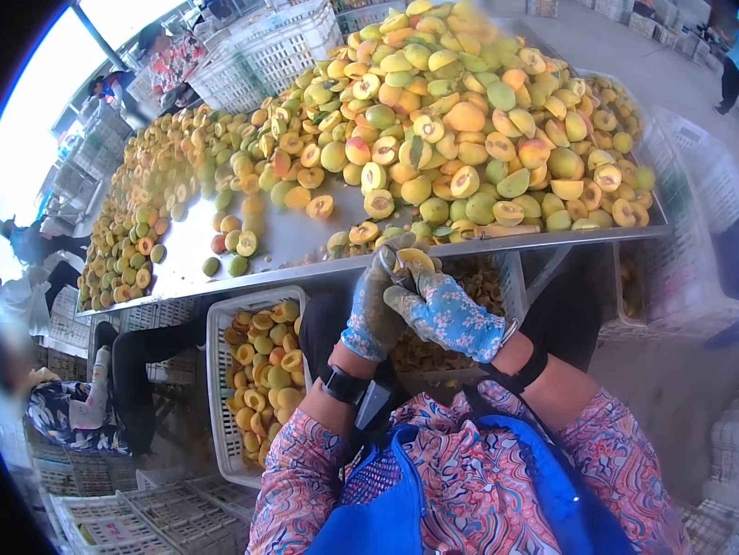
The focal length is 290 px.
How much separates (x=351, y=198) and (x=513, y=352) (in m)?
0.462

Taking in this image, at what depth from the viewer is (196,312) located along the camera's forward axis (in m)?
1.097

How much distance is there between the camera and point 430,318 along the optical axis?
0.283 m

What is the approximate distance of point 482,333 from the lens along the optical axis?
275mm

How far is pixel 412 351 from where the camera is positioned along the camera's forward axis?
66.7 cm

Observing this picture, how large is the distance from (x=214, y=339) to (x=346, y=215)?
0.552m

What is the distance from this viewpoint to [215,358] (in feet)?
2.409

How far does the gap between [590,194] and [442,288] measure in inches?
16.16

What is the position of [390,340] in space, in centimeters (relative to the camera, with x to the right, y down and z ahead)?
(2.5, 7.9, 35.2)

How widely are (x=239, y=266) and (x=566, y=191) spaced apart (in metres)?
0.701

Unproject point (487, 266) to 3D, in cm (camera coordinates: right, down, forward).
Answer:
(35.2, -3.3, 80.3)

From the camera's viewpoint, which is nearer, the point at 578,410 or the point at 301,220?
the point at 578,410

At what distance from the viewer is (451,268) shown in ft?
2.704

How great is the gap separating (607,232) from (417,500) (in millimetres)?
508

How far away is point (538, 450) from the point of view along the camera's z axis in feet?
0.563

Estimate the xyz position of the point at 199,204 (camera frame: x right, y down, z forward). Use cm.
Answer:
(-55.8, -23.5, 78.5)

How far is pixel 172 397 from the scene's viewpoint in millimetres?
1010

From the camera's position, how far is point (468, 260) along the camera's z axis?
0.816 m

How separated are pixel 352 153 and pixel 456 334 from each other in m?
0.432
